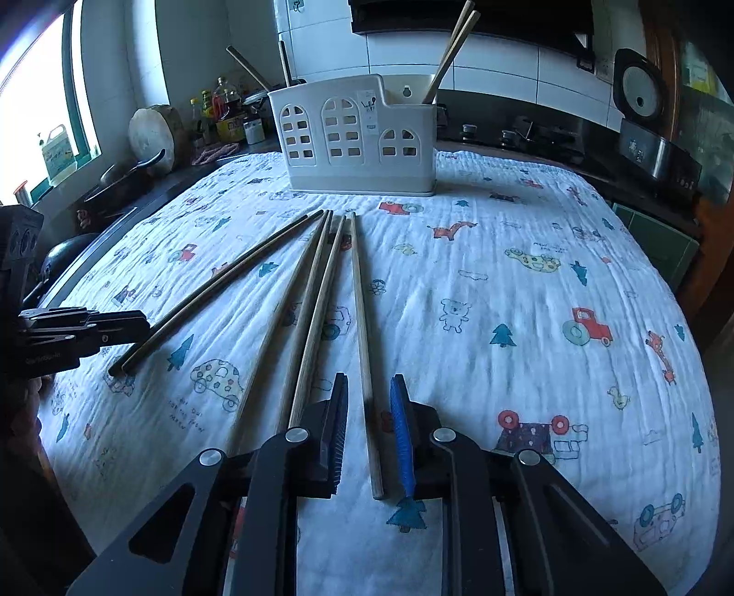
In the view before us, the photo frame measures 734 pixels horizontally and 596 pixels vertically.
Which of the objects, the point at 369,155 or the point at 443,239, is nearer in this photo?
the point at 443,239

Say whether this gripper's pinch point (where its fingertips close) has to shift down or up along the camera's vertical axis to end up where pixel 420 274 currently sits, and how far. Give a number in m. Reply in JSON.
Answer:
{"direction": "up", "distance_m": 0.063}

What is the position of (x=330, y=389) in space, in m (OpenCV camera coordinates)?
(-0.018, 0.040, 0.142)

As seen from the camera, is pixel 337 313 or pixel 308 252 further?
pixel 308 252

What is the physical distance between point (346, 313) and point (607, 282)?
8.78 inches

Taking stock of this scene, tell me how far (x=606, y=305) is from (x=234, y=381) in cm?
26.8

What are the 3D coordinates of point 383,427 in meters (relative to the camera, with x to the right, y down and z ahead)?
(0.008, 0.054, 0.125)

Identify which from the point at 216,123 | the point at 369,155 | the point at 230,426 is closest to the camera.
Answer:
the point at 230,426

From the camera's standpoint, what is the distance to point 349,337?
164 millimetres

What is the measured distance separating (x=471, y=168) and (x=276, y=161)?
0.365 m

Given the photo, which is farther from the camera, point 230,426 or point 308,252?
point 308,252

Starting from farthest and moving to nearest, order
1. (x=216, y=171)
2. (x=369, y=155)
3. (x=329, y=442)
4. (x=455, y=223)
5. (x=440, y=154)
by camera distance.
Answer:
(x=216, y=171) > (x=440, y=154) > (x=369, y=155) > (x=455, y=223) > (x=329, y=442)

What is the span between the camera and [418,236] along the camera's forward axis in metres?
0.232

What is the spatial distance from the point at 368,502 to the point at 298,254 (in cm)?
19.2

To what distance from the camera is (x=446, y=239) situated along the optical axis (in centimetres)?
22.6

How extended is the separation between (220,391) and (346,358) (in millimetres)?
77

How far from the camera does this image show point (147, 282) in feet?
0.780

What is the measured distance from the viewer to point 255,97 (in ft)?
2.577

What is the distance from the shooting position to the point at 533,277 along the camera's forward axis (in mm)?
187

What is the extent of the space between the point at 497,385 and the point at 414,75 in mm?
328

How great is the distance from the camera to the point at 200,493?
0.047 m

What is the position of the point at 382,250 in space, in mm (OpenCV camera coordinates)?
(13, -50, 222)

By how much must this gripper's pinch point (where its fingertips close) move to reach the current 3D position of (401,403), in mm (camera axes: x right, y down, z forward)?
(11, -5, -37)

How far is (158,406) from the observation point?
13.8 cm

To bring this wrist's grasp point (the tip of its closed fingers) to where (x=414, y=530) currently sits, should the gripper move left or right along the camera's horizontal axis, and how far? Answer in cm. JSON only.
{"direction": "right", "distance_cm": 1.9}

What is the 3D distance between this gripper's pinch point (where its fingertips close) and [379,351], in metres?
0.031

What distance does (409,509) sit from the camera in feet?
0.318
